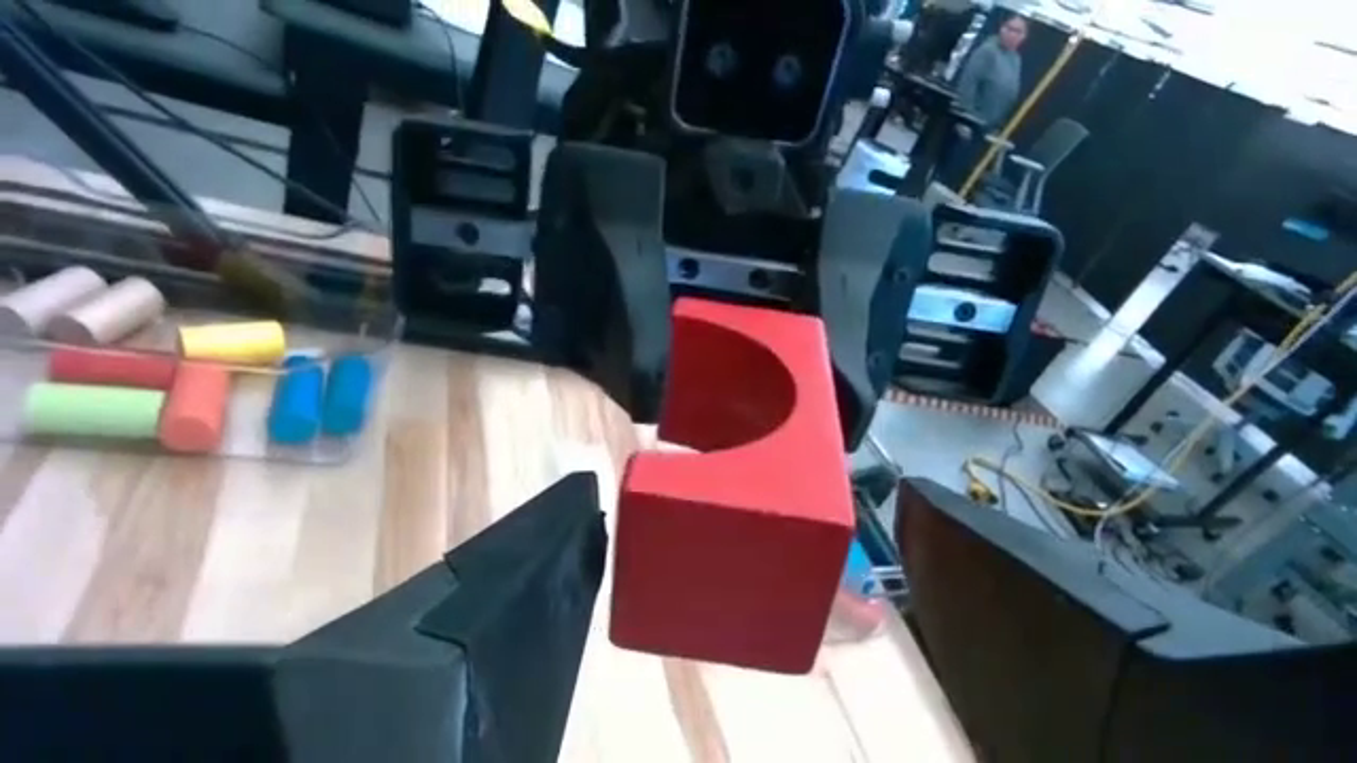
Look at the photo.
Which has fewer pixel columns between it and the image's right edge: the red arch block at [732, 509] or the green cylinder at [68, 410]? -> the red arch block
To bring the green cylinder at [68, 410] into the middle of the view after focusing on the red arch block at [732, 509], should I tell the operator to pan left or right? -> left
If a grayscale depth render shows close things white and distant things black, which would be whiter, the red arch block at [732, 509] or the green cylinder at [68, 410]? -> the red arch block
If a function returns true when its first argument is farther from the camera, does `check(the red arch block at [732, 509], the green cylinder at [68, 410])` return true? -> no
